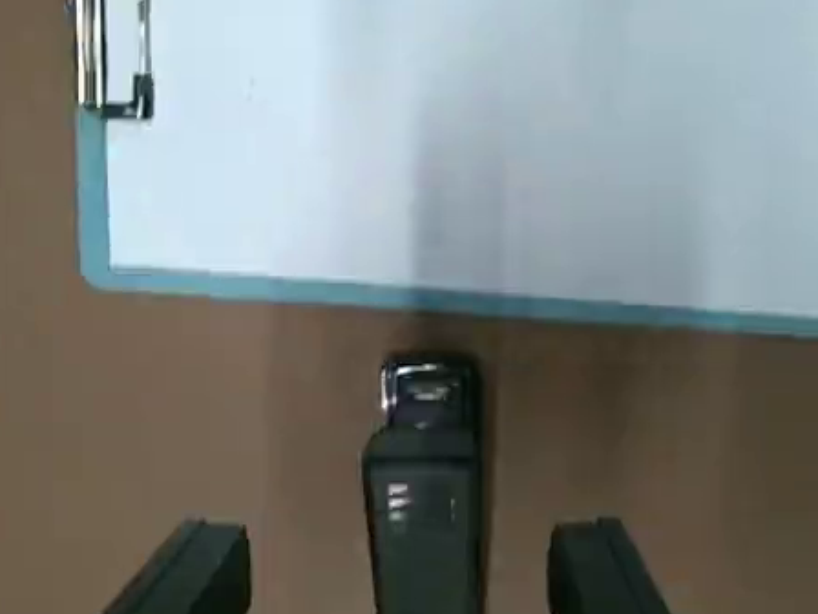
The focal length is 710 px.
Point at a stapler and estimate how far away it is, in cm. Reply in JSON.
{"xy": [426, 554], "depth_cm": 20.9}
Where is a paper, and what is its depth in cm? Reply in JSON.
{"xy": [526, 75], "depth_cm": 25.2}
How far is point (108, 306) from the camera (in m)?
0.271
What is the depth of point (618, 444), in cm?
28.0
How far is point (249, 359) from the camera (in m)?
0.274
